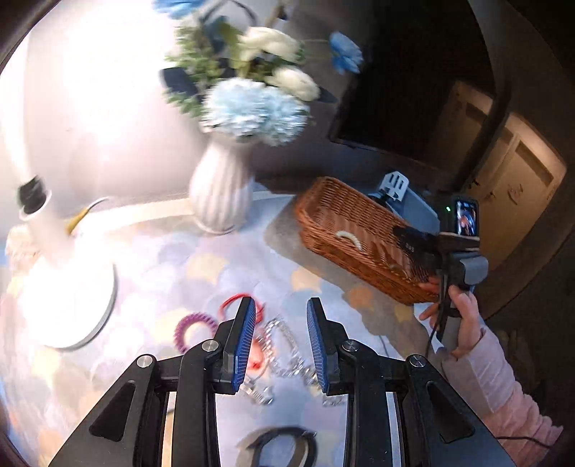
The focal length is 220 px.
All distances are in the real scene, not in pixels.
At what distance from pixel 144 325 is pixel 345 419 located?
25.9 cm

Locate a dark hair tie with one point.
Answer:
(284, 442)

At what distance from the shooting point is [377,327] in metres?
0.299

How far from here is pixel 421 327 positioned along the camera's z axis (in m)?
0.321

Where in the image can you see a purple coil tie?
[189,329]

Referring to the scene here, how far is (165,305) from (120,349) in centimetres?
8.1

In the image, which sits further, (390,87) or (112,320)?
(390,87)

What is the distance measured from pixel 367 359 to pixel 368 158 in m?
0.612

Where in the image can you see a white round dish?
(68, 302)

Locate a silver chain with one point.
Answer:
[291, 354]

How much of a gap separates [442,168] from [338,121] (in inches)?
25.15

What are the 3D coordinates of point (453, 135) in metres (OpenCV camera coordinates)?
(0.570, -0.363, 0.506)

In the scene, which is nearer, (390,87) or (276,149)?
(390,87)

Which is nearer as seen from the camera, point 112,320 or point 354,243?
point 112,320

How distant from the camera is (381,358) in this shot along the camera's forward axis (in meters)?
0.068

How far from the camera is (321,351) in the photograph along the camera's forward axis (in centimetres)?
7.5

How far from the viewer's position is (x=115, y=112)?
7.92 inches

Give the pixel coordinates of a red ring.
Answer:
[234, 302]

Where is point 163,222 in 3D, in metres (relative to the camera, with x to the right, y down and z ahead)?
(-0.183, -0.034, 0.304)

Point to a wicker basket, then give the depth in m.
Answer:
(334, 212), 0.455 m

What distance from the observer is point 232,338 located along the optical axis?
0.081 m

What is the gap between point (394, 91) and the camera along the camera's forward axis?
28.5 centimetres

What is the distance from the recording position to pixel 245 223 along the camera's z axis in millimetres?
363
